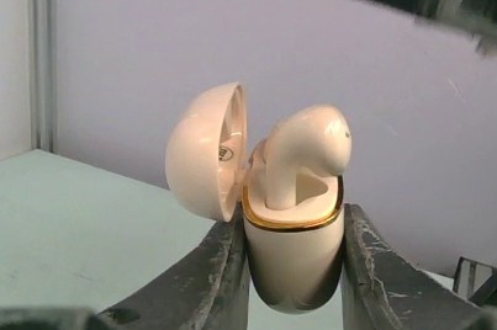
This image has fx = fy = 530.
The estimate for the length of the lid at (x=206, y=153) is 2.9 cm.
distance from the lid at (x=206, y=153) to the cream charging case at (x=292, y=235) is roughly 2.5 cm
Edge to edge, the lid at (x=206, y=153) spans 1.8 cm.
